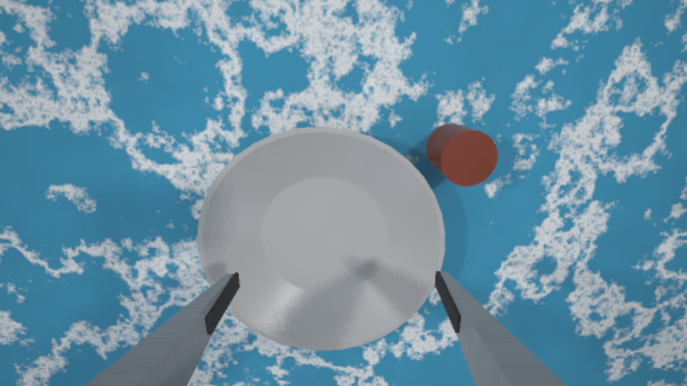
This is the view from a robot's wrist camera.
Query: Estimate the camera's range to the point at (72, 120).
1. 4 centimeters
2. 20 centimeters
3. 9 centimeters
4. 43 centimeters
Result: 2
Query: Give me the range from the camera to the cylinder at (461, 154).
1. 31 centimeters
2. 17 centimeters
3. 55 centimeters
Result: 2
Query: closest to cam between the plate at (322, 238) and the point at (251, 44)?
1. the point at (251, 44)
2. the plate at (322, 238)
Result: 1
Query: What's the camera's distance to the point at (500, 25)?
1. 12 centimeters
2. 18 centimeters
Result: 2
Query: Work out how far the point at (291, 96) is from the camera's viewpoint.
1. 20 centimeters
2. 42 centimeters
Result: 1
